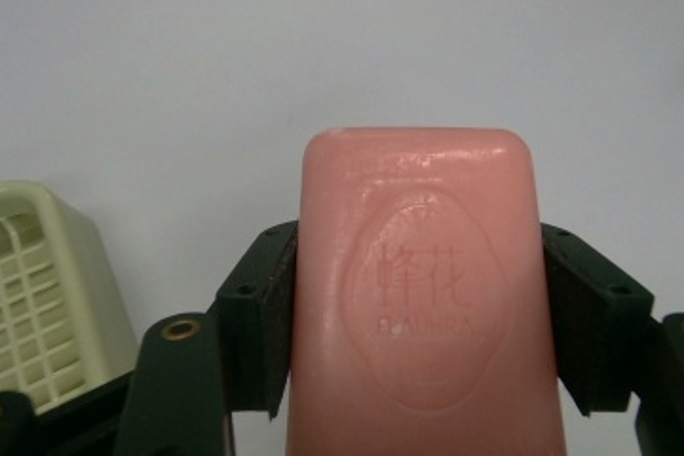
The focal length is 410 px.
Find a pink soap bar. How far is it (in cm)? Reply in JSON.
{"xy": [422, 367], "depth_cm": 7.5}
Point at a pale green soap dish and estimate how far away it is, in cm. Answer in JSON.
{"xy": [50, 342], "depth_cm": 16.1}
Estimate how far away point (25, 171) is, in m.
0.213
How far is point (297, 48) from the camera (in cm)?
26.2
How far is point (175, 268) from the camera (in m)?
0.194
